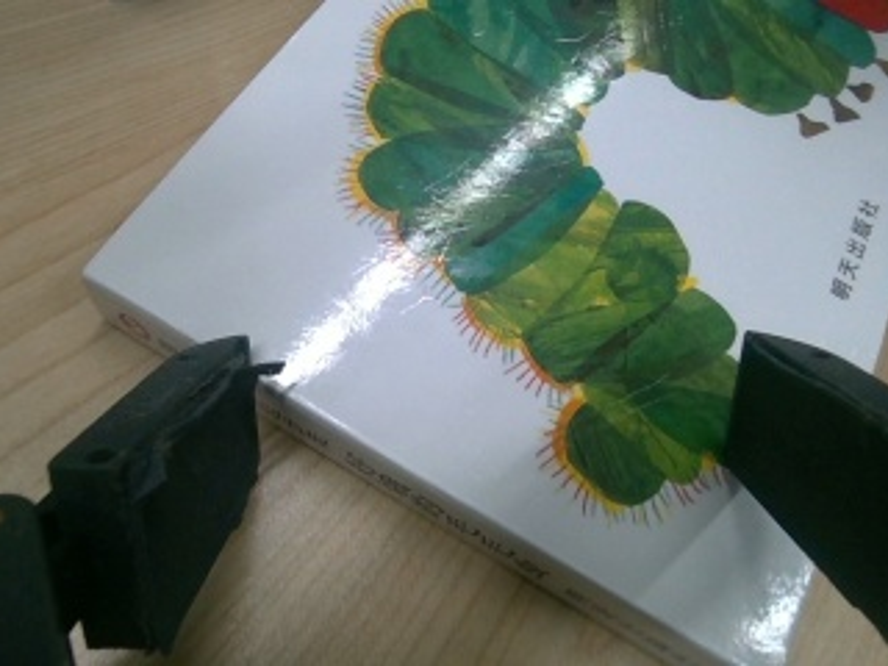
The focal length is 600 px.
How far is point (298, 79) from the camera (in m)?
0.109
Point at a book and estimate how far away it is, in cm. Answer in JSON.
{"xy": [509, 195], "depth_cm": 10.6}
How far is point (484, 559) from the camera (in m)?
0.108
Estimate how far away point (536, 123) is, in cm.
11.4
